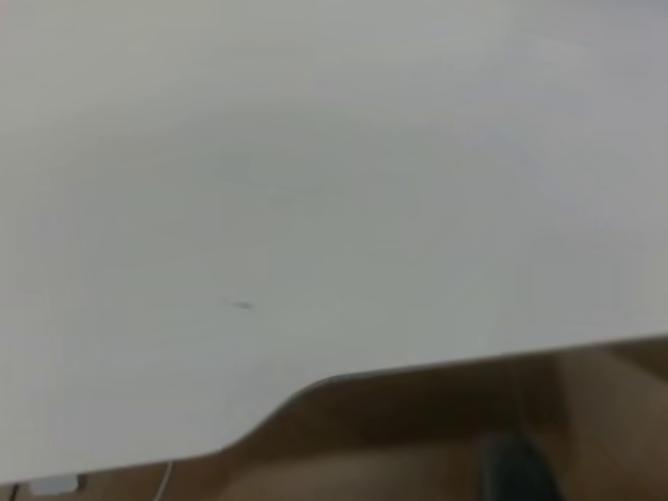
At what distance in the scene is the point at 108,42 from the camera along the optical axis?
1.336ft

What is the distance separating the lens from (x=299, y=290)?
0.37m

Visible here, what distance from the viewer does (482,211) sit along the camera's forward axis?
383 millimetres

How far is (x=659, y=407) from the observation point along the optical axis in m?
1.10

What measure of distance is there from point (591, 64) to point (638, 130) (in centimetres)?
3.5

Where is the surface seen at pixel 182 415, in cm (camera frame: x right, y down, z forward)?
(-6.2, 6.8, 36.1)

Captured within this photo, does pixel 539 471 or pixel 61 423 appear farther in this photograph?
pixel 61 423

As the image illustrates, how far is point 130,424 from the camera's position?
0.36m

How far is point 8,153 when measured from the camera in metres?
0.39

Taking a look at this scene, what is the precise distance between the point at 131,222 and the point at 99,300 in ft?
0.12

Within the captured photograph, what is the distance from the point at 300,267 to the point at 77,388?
0.342 ft

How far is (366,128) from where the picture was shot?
1.298ft

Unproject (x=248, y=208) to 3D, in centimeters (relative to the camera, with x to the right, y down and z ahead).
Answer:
(-3.7, -1.8, 38.3)

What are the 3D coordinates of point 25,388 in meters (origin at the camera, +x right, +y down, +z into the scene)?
(-0.127, 0.057, 0.365)

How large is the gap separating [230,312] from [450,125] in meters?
0.13

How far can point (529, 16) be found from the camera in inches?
15.92

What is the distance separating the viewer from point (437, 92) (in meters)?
0.40

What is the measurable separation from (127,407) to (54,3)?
0.19 meters

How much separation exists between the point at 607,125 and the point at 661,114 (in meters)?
0.02
